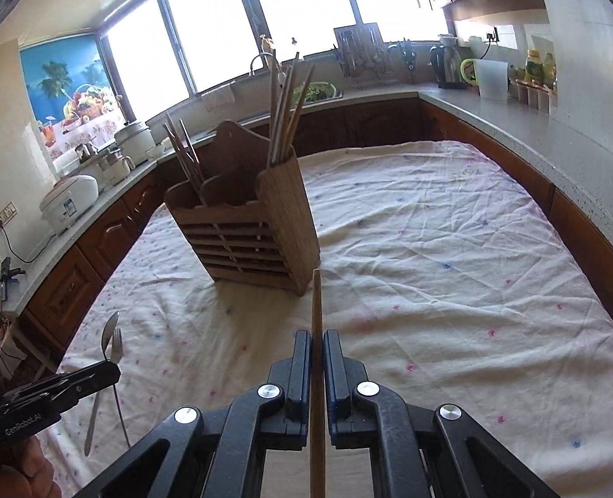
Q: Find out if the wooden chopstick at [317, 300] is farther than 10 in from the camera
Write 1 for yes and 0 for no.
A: 0
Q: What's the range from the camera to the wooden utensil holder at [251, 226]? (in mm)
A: 250 mm.
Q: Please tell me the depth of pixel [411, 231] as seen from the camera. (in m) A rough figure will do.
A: 0.32 m.
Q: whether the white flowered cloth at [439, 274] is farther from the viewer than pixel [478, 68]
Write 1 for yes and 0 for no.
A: 0
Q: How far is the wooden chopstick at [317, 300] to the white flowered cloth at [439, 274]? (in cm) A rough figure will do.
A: 17 cm.
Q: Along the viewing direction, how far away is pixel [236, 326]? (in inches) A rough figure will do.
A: 11 in.
